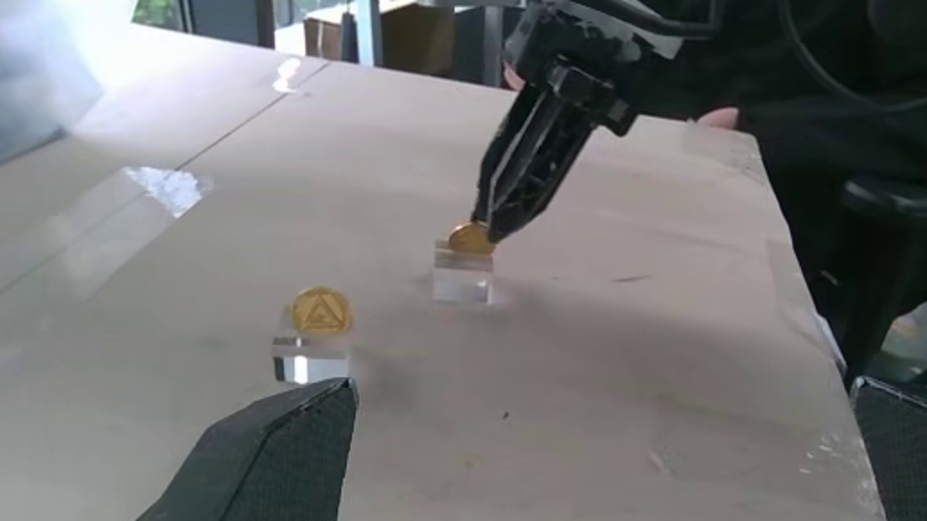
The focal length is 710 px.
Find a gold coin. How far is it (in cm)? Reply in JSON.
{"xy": [322, 313], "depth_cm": 26.8}
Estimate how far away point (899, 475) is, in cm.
8.9
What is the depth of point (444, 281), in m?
0.326
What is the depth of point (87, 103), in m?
0.434
